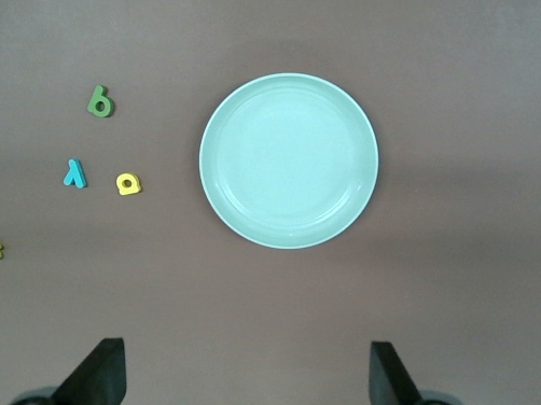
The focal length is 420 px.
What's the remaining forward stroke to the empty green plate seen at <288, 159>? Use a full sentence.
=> Moving straight along its axis, the tool tip reaches the level of the empty green plate seen at <288, 159> after 330 mm.
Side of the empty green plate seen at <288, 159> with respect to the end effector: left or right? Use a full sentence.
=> To grasp the empty green plate seen at <288, 159>, the jaws have to slide right.
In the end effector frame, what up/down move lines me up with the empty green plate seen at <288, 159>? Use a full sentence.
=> To line the gripper up with the empty green plate seen at <288, 159> in its own frame, it must move 67 mm up.
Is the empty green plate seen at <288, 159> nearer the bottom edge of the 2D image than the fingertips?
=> No.
